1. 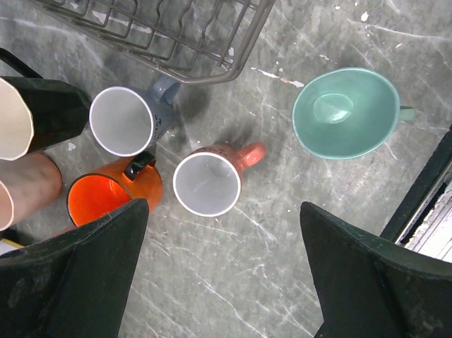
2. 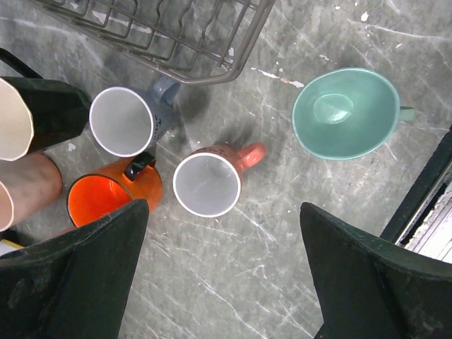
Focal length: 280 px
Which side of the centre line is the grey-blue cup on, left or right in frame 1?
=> Left.
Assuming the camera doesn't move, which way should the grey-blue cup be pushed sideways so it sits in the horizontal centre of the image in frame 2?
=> Right.
